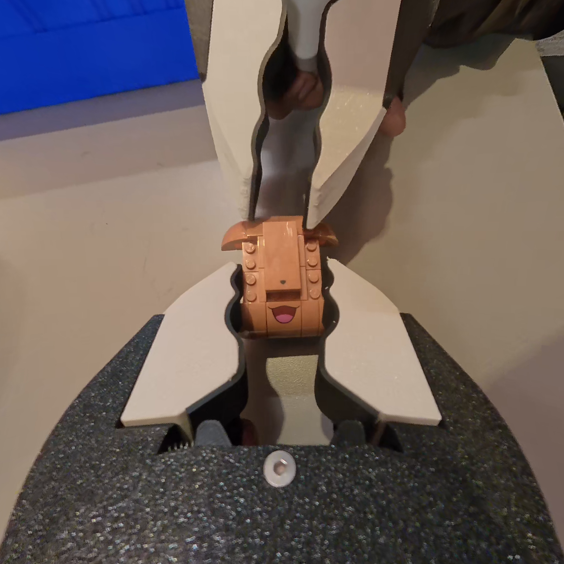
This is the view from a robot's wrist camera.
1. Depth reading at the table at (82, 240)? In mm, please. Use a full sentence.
As far as I can tell, the table at (82, 240) is 191 millimeters from the camera.
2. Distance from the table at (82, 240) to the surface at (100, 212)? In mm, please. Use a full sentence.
The direct distance between the surface at (100, 212) and the table at (82, 240) works out to 24 millimeters.
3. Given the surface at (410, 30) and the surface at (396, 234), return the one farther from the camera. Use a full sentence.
Comparing the surface at (396, 234) and the surface at (410, 30), the more distant object is the surface at (396, 234).
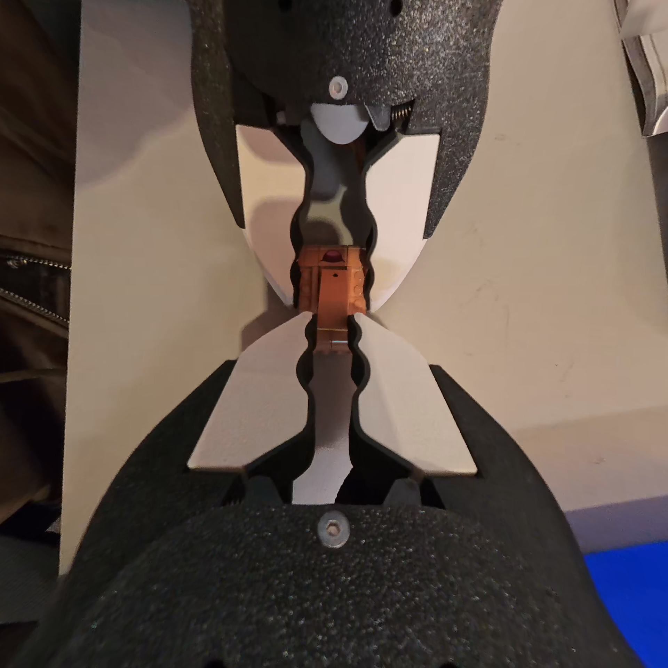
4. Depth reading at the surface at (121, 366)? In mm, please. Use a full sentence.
As far as I can tell, the surface at (121, 366) is 188 millimeters from the camera.
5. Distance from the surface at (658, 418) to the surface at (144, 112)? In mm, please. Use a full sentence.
The direct distance between the surface at (144, 112) and the surface at (658, 418) works out to 399 millimeters.
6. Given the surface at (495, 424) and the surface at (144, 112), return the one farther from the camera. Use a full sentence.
Comparing the surface at (144, 112) and the surface at (495, 424), the more distant object is the surface at (144, 112).
